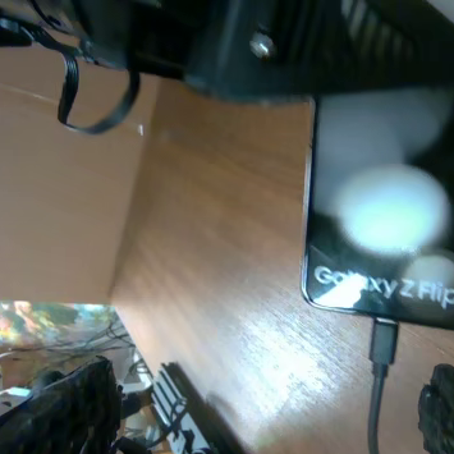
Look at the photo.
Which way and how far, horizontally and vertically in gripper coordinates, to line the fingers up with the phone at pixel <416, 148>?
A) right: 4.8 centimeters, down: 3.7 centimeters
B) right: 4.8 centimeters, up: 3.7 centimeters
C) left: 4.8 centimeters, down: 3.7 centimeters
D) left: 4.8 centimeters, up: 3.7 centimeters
B

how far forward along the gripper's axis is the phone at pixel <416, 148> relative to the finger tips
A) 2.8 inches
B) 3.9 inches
A

